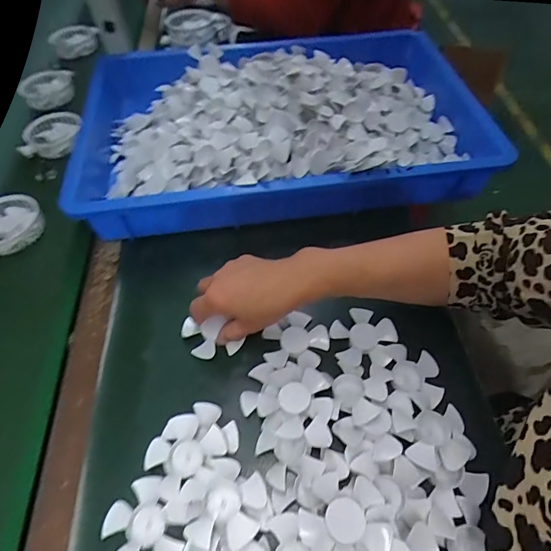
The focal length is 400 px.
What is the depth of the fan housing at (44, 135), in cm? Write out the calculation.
Edges: (22, 131), (78, 131)
Actual span ≈ 9.4 cm
Span in the image = 78 - 22 = 56 px
Depth = focal length · actual span / span in the image = 400 · 9.4 / 56 = 67.1 cm
